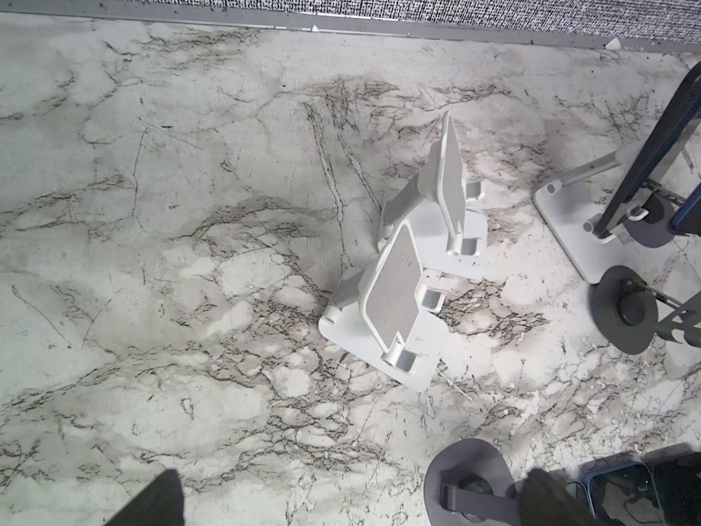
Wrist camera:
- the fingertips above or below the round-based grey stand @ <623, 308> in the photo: Below
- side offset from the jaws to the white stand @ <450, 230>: Right by 80mm
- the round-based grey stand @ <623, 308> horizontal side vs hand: Right
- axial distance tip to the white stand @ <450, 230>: 206mm
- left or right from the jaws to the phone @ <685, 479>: Right
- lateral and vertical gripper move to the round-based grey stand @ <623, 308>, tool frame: Right by 285mm / down by 108mm
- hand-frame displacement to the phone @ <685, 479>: Right by 323mm / down by 229mm / forward by 170mm
